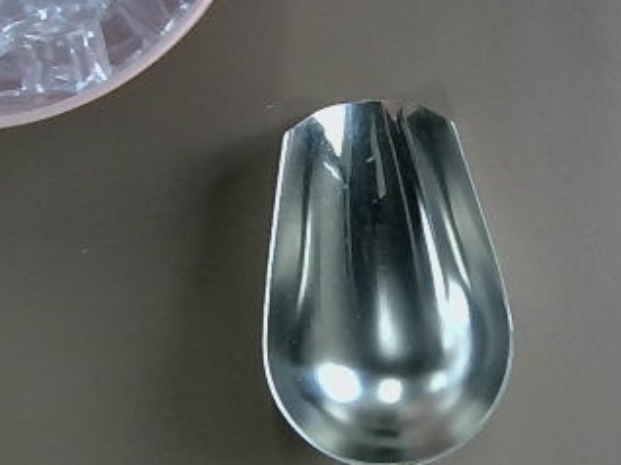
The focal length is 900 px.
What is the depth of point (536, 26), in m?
0.391
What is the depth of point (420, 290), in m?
0.372
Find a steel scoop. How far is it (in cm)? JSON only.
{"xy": [385, 313], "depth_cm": 37.2}
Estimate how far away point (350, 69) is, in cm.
38.9
